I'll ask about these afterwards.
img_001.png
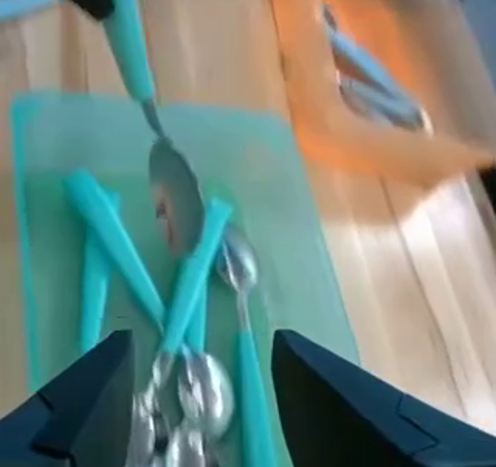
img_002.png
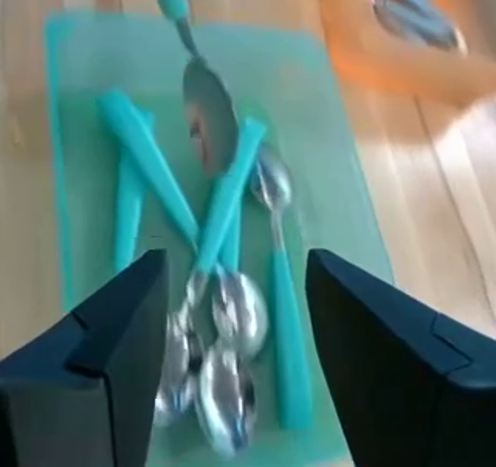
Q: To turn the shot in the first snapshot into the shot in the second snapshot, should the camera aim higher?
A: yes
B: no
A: B
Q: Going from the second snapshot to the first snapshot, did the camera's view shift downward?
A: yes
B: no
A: B
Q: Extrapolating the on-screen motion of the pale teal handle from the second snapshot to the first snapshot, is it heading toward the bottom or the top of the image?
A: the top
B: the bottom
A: B
